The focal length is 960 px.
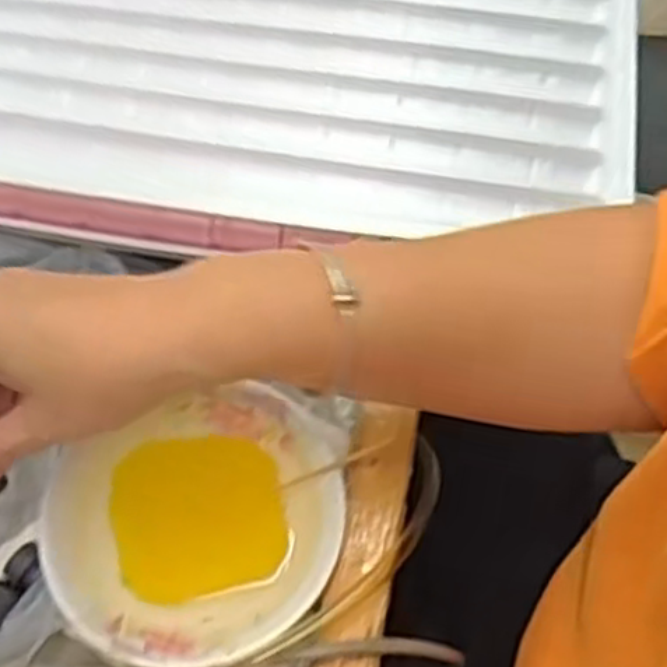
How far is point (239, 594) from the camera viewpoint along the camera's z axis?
419mm

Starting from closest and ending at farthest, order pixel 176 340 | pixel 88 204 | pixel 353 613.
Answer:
pixel 176 340 → pixel 353 613 → pixel 88 204

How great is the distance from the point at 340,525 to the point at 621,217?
178mm

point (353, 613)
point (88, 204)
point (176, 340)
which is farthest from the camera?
point (88, 204)

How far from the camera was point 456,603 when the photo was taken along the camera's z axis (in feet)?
1.86

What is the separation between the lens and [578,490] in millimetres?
564

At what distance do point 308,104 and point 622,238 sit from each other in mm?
189

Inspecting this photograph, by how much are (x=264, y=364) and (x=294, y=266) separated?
3.9 centimetres

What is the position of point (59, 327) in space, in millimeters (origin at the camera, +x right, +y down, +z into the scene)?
(-98, -2, 342)

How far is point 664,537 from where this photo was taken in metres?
0.35

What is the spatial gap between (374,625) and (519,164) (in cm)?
23.3

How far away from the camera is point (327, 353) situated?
0.36 metres

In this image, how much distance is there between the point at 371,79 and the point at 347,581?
25.8 centimetres

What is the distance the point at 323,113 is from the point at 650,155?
2.141ft

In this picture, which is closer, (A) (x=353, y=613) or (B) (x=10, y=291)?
(B) (x=10, y=291)

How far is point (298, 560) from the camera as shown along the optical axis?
424mm

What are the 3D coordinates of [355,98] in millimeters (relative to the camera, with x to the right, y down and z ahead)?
(11, -120, 500)

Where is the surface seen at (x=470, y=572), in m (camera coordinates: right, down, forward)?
(0.081, 0.144, 0.571)

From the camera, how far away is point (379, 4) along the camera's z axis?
0.53 m

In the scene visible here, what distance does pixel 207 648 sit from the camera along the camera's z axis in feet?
1.33

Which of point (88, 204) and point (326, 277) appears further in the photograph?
point (88, 204)

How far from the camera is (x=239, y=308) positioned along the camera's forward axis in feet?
1.16
